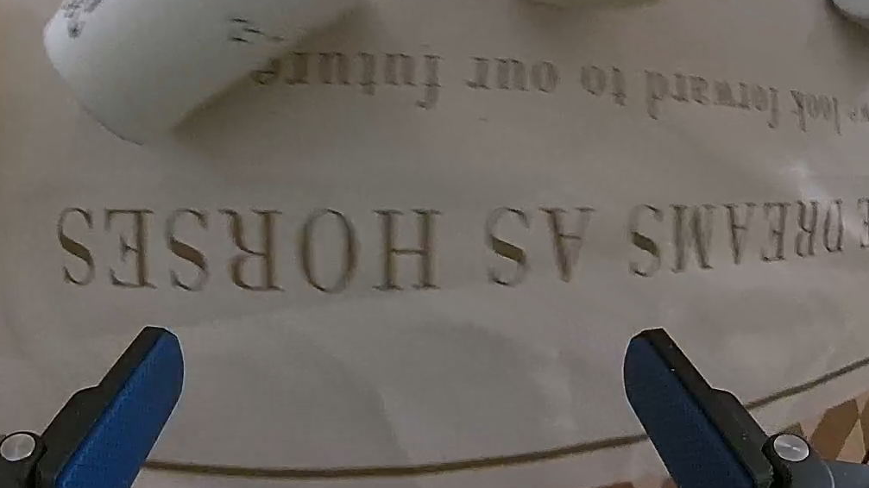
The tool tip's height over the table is 5.9 centimetres.
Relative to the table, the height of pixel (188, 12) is 5.8 centimetres.
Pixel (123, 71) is 5.2 centimetres above the table.
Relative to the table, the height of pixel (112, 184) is 0.0 centimetres.
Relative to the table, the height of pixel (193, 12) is 5.7 centimetres.
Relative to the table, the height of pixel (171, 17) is 5.7 centimetres.
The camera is 18.8 centimetres above the table.
